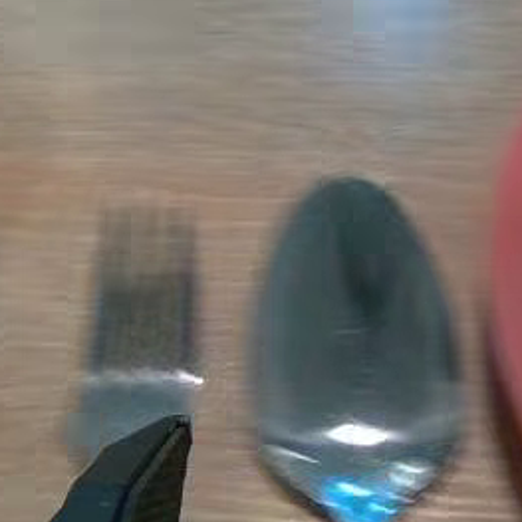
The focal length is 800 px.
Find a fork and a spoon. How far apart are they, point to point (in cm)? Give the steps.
Fork: pixel (137, 380), depth: about 15.2 cm
Spoon: pixel (358, 384), depth: about 13.8 cm
Offset across the image: about 4.1 cm
Depth offset = 15.2 - 13.8 = 1.4 cm
Total distance = sqrt(offset across the image^2 + depth offset^2) = sqrt(4.1^2 + 1.4^2) = 4.3 cm
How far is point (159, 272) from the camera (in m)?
0.167
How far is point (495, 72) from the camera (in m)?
0.200
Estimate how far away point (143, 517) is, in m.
0.083
